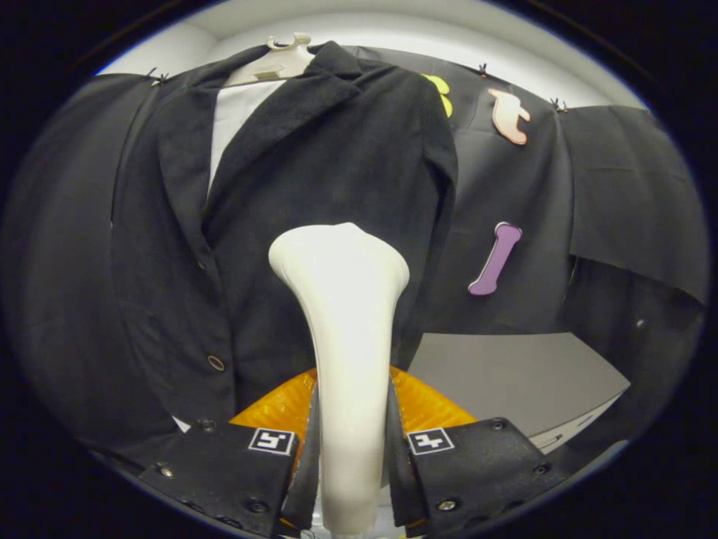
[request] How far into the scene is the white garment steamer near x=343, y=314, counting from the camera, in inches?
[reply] 4.7 in
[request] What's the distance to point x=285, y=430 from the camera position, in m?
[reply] 0.072 m
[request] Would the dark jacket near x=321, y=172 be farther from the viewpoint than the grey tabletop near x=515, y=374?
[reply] no
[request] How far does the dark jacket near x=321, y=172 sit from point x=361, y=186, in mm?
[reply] 37 mm
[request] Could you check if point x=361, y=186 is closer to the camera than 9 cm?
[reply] no
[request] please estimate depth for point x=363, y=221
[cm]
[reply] 20.2 cm
